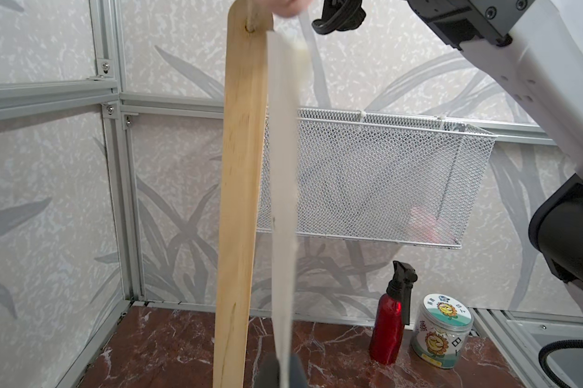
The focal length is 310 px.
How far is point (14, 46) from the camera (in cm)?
36.8
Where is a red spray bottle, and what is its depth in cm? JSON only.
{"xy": [392, 316], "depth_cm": 51.6}
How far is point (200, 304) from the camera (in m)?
0.688
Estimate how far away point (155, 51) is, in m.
0.536
